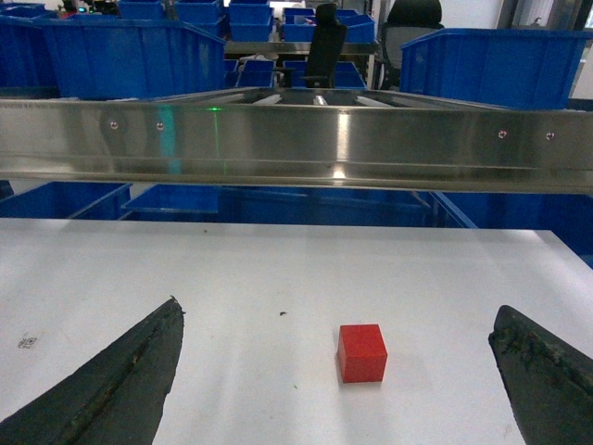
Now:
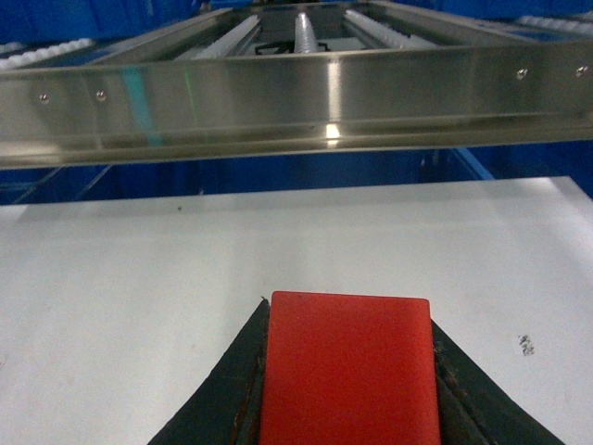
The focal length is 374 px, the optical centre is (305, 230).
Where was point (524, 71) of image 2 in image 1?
[504, 132]
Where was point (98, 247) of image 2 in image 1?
[130, 256]
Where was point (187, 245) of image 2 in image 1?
[210, 259]
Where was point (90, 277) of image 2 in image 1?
[121, 278]
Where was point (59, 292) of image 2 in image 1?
[93, 288]
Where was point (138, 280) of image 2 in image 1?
[164, 283]
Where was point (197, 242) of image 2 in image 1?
[219, 257]
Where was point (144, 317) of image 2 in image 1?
hidden
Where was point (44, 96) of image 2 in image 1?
[112, 124]
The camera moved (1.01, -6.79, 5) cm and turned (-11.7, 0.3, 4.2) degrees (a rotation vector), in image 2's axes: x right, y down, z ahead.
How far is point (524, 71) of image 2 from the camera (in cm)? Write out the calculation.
Match in image 1: (504, 132)
Lens distortion: small
With the camera's turn undone = (504, 132) rotated by (11.7, -0.3, -4.2) degrees = (507, 29)
Parallax in y = 29 − 71 = -42 px
Pixels from centre = 29 − 230 = -201 px
Depth = (focal length × move down − pixels from centre × move ahead) / parallax = (374 × (-6.79) − (-201) × 5) / (-42) = (-2539.46 − (-1005)) / (-42) = -1534.46 / (-42) = 36.5 cm
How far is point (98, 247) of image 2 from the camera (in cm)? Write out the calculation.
Match in image 1: (130, 256)
Lens distortion: small
With the camera's turn undone = (130, 256) rotated by (11.7, -0.3, -4.2) degrees = (127, 192)
Parallax in y = 192 − 247 = -55 px
Pixels from centre = 192 − 230 = -38 px
Depth = (focal length × move down − pixels from centre × move ahead) / parallax = (374 × (-6.79) − (-38) × 5) / (-55) = (-2539.46 − (-190)) / (-55) = -2349.46 / (-55) = 42.7 cm
